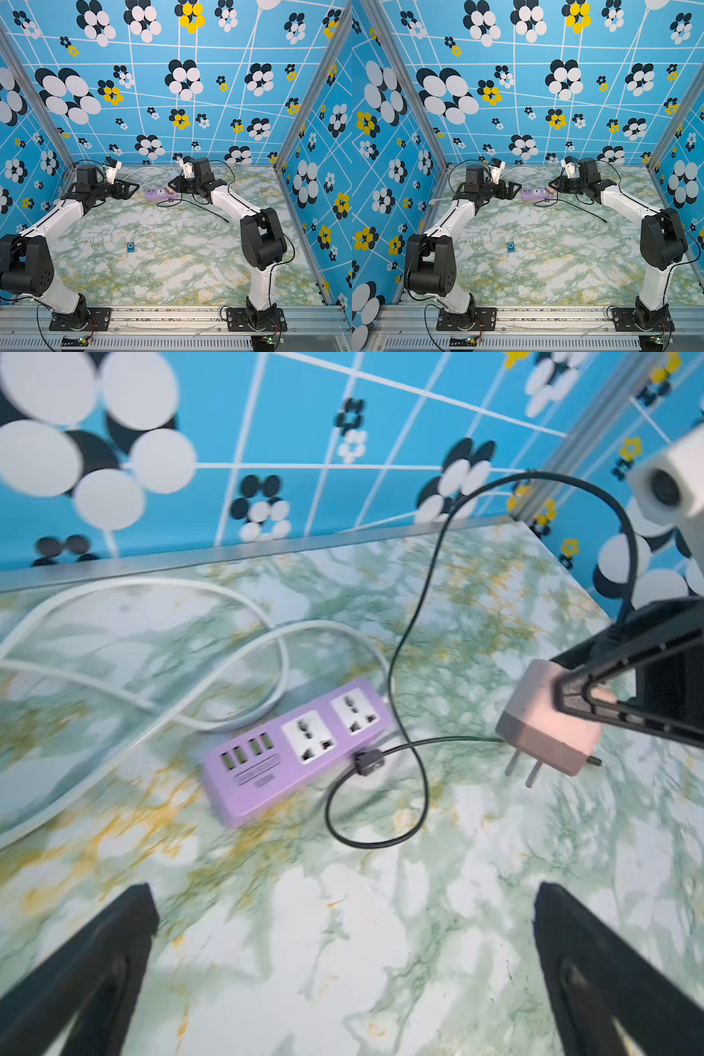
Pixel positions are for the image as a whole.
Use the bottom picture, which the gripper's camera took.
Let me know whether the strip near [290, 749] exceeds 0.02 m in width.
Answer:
yes
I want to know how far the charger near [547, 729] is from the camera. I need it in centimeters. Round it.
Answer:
20
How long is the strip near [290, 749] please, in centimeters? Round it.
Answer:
17
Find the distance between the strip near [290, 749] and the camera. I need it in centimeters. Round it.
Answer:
31
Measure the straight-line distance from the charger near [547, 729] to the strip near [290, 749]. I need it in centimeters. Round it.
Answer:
18
